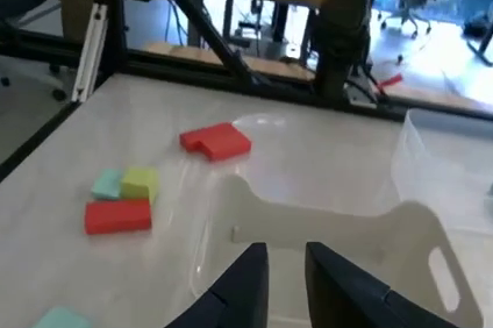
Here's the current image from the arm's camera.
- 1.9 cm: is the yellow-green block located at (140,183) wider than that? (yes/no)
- yes
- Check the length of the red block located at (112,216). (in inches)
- 2.3 in
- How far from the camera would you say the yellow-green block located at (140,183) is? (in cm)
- 37.9 cm
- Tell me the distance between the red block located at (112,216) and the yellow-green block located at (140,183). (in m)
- 0.044 m
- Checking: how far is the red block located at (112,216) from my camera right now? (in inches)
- 14.1 in
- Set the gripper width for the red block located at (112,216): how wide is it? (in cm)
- 2.9 cm
